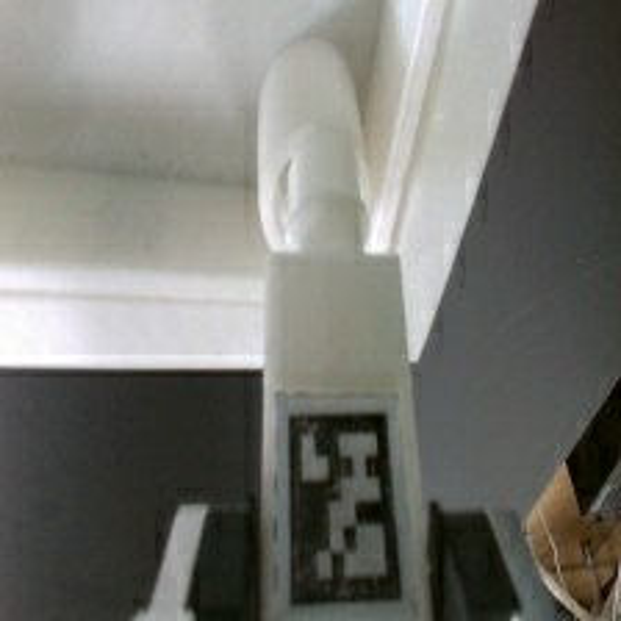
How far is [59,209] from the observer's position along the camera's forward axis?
13.5 centimetres

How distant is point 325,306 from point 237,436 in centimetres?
15.8

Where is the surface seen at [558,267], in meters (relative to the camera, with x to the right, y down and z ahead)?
(0.111, -0.010, 0.200)

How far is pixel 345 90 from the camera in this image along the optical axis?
129 mm

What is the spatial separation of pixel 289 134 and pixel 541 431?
225mm

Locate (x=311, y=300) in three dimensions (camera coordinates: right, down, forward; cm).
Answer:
(-0.1, -0.1, 8.5)

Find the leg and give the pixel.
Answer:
(339, 361)

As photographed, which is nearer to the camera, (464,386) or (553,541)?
(464,386)

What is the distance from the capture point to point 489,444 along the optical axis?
0.872 feet

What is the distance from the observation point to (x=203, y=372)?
20.4 cm

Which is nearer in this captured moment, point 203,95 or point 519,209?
point 203,95

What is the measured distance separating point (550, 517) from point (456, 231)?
2535 mm

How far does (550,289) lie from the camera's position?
8.15 inches

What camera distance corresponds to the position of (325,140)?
9.8cm

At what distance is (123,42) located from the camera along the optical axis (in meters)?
0.130

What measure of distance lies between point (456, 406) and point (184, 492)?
6.11 inches

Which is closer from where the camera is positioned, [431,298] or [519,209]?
[431,298]

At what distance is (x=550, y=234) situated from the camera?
19.0cm
